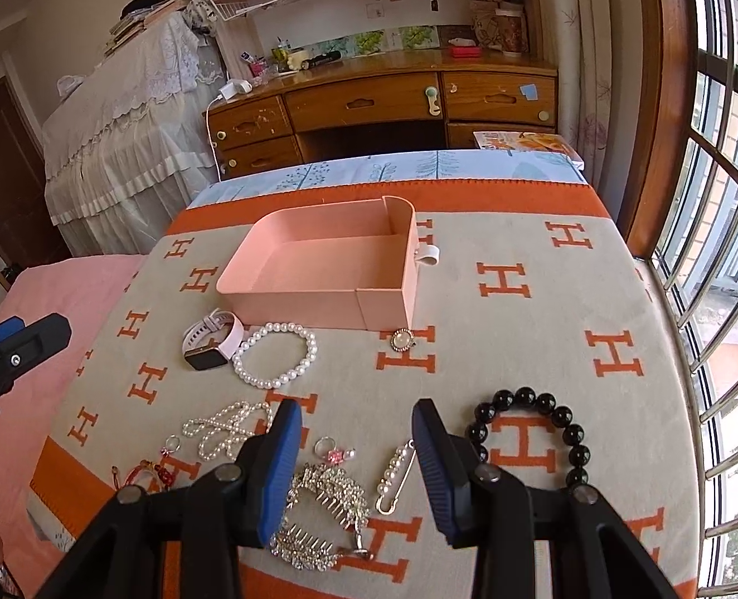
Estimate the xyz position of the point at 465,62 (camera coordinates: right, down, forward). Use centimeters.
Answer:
(28.2, -68.5, 77.7)

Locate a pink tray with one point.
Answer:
[299, 300]

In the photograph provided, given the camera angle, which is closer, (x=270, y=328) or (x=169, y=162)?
(x=270, y=328)

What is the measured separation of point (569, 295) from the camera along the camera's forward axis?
271mm

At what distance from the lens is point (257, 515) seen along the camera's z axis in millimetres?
63

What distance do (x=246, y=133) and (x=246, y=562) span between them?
1.24m

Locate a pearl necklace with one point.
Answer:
(222, 427)

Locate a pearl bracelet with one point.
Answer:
[275,355]

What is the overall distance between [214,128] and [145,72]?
492 mm

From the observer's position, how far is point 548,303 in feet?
0.88

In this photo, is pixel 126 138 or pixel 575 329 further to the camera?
pixel 126 138

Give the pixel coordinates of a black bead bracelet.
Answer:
[533, 436]

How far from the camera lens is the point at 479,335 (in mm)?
263

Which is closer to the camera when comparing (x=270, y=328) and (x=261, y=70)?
(x=270, y=328)

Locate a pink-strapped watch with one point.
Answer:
(210, 341)

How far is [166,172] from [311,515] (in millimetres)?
1384

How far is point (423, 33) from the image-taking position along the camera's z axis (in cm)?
109.5

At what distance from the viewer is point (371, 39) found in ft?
3.82

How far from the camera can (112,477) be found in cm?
22.3

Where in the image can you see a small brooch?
(403, 340)

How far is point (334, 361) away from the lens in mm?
273

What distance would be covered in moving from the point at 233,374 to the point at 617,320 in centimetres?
34.6

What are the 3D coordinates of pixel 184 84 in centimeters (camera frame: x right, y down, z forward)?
(-72.0, -87.3, 101.3)
